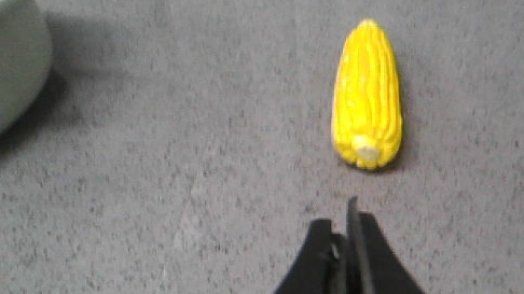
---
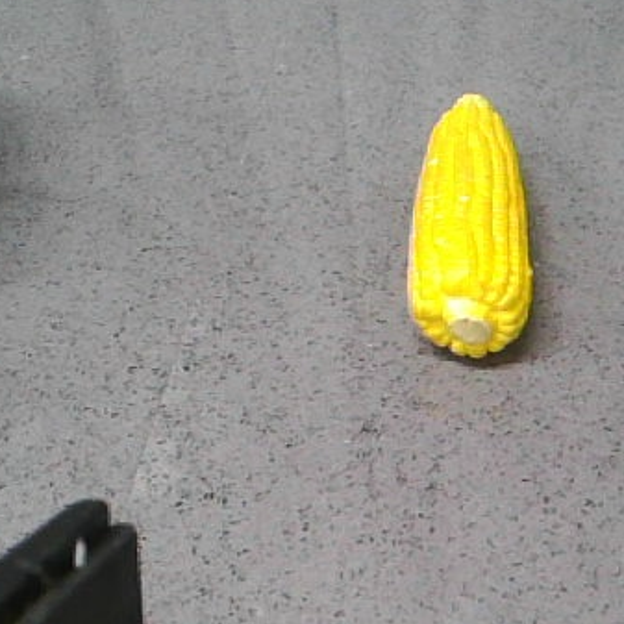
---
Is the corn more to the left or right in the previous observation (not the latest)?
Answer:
right
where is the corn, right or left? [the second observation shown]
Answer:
right
